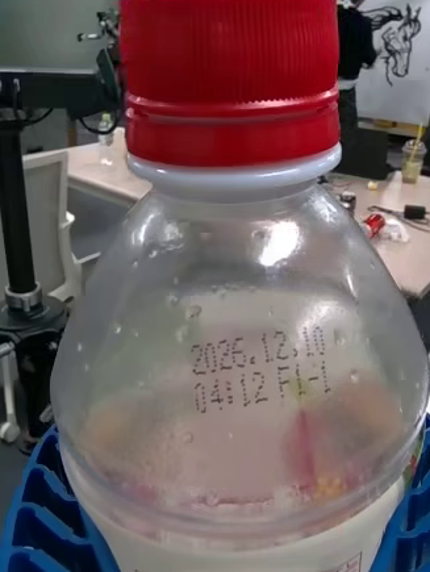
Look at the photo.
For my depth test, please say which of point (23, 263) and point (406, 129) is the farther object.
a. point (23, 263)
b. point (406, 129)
b

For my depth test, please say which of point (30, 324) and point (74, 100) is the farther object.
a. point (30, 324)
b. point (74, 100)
a

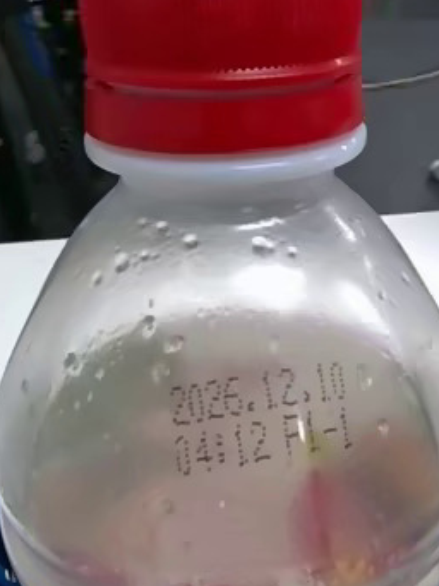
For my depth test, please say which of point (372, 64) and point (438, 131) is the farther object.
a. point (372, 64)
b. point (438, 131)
a

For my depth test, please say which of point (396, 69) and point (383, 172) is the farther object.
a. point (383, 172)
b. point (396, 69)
b

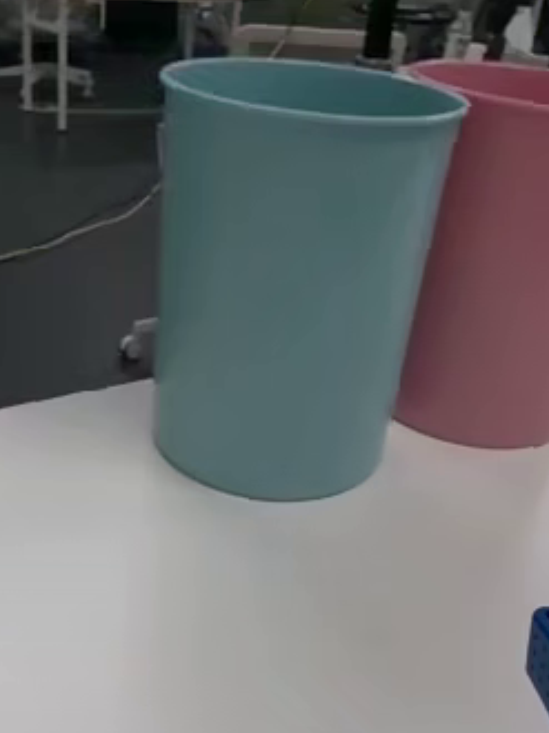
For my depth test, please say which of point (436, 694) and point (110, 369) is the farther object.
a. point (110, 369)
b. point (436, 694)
a

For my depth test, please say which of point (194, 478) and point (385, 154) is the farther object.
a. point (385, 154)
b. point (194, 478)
b

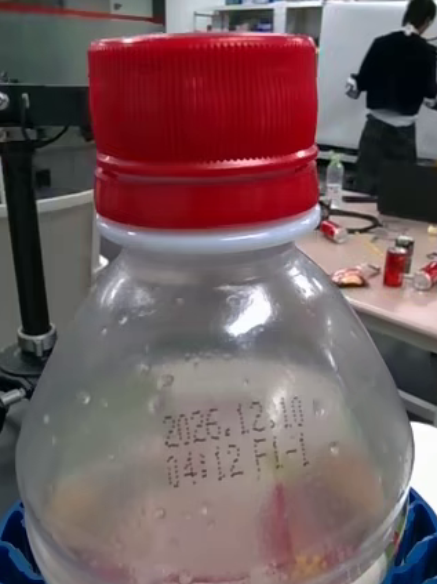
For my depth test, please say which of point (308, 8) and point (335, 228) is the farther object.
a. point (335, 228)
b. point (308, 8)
b

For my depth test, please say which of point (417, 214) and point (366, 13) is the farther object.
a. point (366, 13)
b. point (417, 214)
a

